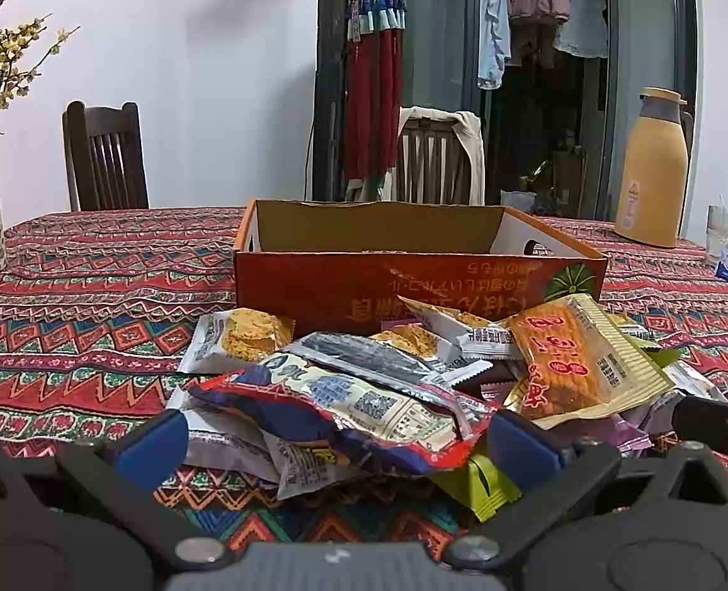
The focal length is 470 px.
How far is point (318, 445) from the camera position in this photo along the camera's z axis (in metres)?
0.200

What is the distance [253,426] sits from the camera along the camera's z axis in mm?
225

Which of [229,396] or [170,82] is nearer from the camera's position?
[229,396]

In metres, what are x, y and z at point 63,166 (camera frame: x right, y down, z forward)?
(-0.643, -0.280, 0.836)

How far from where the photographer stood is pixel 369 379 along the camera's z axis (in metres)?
0.218

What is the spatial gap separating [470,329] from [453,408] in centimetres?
11.2

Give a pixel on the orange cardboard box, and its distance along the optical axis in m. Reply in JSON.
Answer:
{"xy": [409, 280], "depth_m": 0.358}

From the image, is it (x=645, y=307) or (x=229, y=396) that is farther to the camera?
(x=645, y=307)

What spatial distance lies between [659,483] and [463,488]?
0.140 metres

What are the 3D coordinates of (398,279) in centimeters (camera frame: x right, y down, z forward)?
(2.6, -1.2, 35.7)

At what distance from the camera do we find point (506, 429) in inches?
4.92

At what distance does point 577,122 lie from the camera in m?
3.743

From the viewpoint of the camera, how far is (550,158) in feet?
12.743

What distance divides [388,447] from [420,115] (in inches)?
70.14

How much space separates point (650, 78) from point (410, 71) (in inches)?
58.85

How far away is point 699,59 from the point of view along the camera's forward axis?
6.888 feet

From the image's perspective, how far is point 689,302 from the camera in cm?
49.5

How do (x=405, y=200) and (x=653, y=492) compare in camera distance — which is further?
(x=405, y=200)
